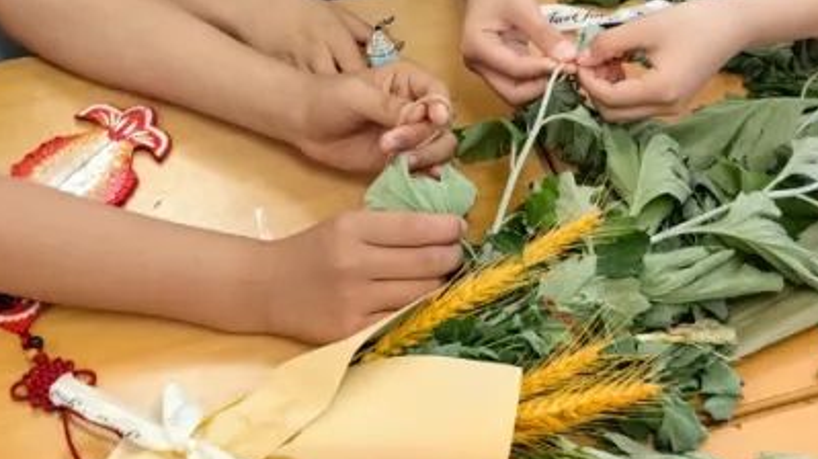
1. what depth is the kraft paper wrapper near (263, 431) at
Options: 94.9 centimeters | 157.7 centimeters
94.9 centimeters
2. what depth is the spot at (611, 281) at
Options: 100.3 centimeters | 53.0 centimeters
100.3 centimeters
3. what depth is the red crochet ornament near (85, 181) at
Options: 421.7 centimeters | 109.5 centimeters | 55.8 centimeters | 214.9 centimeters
109.5 centimeters
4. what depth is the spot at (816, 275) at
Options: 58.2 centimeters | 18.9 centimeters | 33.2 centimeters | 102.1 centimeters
102.1 centimeters
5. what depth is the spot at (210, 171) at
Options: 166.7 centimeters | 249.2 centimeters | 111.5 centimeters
111.5 centimeters
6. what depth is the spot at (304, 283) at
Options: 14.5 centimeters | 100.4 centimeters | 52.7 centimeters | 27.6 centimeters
100.4 centimeters
